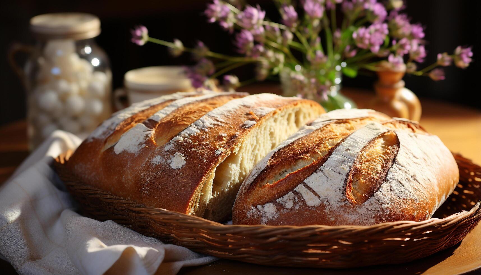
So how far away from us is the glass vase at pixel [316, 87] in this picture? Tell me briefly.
It's about 30.5 inches away.
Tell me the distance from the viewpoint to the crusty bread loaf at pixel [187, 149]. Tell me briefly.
Depth: 25.4 inches.
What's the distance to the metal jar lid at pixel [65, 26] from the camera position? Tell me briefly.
Roughly 33.2 inches from the viewpoint.
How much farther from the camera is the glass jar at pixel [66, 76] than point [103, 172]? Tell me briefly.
The glass jar at pixel [66, 76] is 6.4 inches farther back.
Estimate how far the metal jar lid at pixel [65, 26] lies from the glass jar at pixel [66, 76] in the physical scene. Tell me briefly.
Just about 2.3 inches.
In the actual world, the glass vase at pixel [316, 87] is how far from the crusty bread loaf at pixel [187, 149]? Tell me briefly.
~7.7 inches
